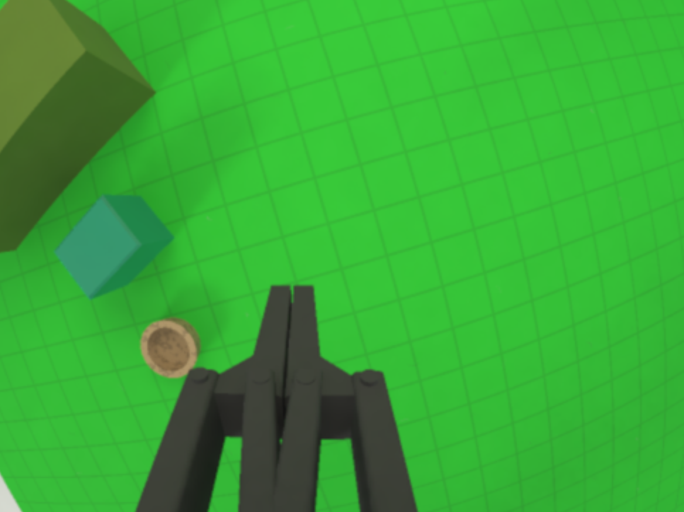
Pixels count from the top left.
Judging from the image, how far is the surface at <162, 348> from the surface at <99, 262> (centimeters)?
6.8 centimeters
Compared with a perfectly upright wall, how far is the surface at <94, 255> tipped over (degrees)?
90°
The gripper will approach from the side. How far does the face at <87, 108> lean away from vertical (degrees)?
0°
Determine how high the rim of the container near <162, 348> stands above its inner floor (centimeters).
1.0 centimeters
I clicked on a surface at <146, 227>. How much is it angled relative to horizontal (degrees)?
90°
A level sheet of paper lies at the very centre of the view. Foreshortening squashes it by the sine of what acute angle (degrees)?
83°
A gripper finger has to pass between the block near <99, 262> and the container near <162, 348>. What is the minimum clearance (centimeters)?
2.6 centimeters
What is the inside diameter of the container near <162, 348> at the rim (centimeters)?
2.5 centimeters
